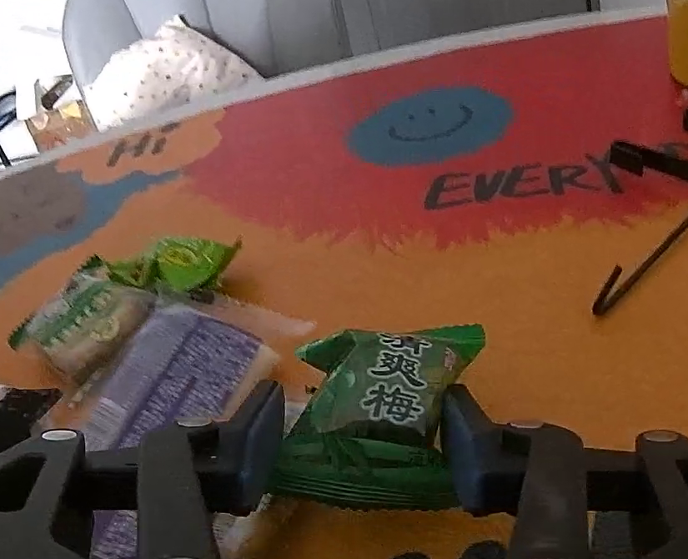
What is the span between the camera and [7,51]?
1.88m

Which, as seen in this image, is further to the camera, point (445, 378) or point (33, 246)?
point (33, 246)

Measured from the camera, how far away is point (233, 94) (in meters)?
0.47

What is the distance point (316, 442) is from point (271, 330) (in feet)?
0.40

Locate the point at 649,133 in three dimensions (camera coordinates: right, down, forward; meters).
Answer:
(0.155, -0.073, 0.283)

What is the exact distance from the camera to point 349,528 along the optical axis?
17.4cm

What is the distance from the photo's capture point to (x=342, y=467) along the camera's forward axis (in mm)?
123

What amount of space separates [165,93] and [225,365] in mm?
805

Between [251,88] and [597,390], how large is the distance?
0.38 meters

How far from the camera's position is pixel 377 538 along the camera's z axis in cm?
16.9

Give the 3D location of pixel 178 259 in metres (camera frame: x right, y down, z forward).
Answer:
(-0.071, -0.008, 0.260)

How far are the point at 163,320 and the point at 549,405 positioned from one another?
5.07 inches

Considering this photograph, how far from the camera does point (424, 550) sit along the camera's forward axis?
0.16 metres

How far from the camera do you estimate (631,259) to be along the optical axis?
0.731 ft

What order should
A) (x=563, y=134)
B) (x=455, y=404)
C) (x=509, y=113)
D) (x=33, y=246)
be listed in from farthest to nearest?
(x=33, y=246)
(x=509, y=113)
(x=563, y=134)
(x=455, y=404)

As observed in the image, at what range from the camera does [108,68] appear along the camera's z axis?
2.839 ft

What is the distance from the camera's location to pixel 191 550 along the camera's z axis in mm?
64

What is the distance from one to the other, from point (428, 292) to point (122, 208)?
22.2 cm

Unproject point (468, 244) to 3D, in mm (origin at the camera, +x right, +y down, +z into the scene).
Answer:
(52, -14, 257)

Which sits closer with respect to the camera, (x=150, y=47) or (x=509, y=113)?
(x=509, y=113)

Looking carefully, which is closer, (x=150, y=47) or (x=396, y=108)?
(x=396, y=108)

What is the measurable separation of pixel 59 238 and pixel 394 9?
167.5cm

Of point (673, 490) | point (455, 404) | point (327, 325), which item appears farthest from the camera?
point (327, 325)
